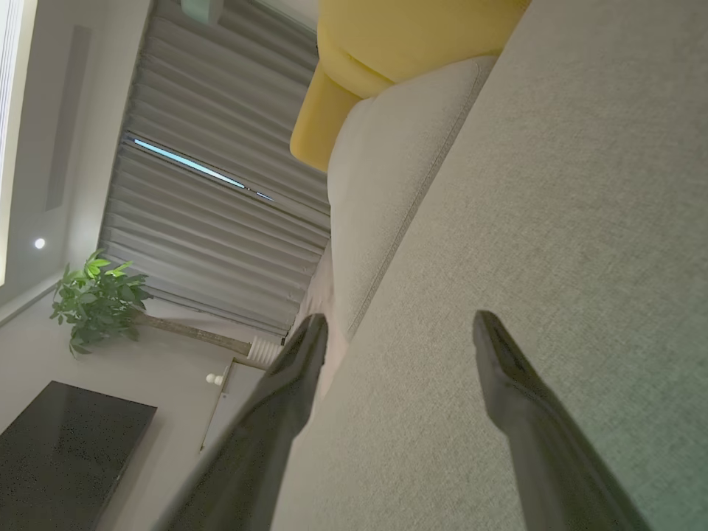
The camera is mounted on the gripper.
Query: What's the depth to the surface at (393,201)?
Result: approximately 63.1 cm
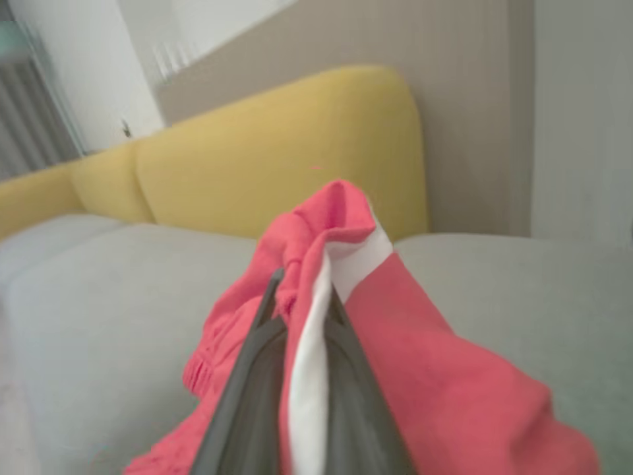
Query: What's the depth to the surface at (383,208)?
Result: approximately 69.0 cm
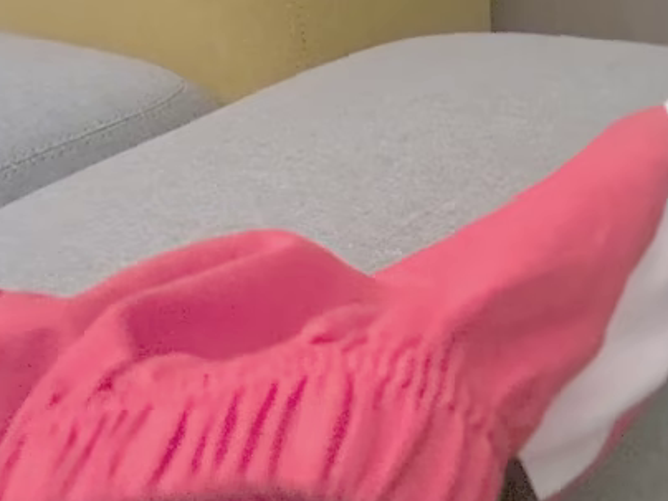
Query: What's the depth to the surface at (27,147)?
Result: approximately 58.0 cm
